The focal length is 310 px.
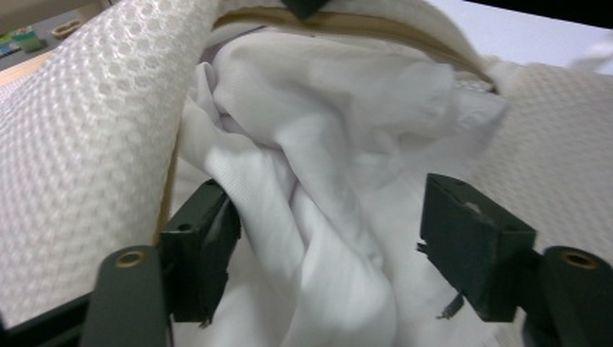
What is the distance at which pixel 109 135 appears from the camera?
7.5 cm

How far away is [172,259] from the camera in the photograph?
67mm

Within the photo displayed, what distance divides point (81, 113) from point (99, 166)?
0.014m

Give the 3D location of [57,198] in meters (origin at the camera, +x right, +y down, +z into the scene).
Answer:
(-0.057, 0.006, 0.071)

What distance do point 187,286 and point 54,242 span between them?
33 mm

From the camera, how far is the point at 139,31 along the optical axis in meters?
0.077

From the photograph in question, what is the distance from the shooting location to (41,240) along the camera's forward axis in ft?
0.232

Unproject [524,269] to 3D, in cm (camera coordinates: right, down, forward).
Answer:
(4.4, 1.9, 6.3)

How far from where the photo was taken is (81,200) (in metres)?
0.072

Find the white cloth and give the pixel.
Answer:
[326,180]

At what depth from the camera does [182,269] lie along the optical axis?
6.7 centimetres

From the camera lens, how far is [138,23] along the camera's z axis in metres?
0.076

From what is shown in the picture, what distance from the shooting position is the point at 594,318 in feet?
0.151

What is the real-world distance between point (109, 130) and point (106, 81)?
0.012 metres
